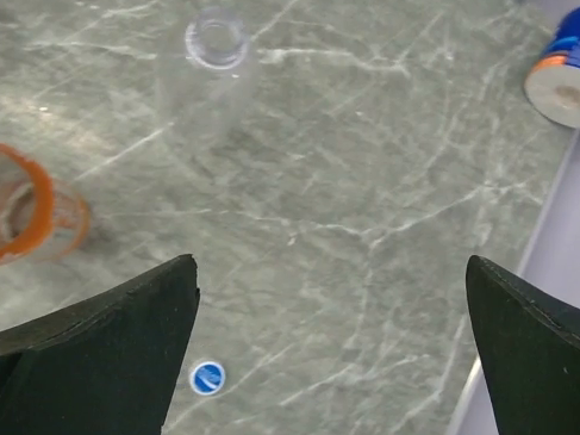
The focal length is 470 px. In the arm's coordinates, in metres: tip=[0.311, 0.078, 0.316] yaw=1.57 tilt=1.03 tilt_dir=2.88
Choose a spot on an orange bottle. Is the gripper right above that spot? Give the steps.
Orange bottle: at (5, 206)
Where the gripper would land: (216, 259)
Offset right in the picture ≈ -0.116 m
Offset up in the picture ≈ 0.026 m
Picture right, in the arm's axes = (cos(yaw), sin(yaw)) = (cos(1.57), sin(1.57)) = (0.001, 1.000)
Picture up, in the arm's axes = (-sin(yaw), cos(yaw)) = (-1.000, 0.001)
Move = offset right · picture right + offset up · picture up = -0.116 · (0.001, 1.000) + 0.026 · (-1.000, 0.001) = (-0.026, -0.116) m
Target = tip + move = (0.311, 0.078) + (-0.026, -0.116) = (0.285, -0.038) m
Distance to move = √((-0.026)² + (-0.116)²) = 0.119 m
Lined up (within 0.02 m)? 0.119 ≥ 0.02, so no
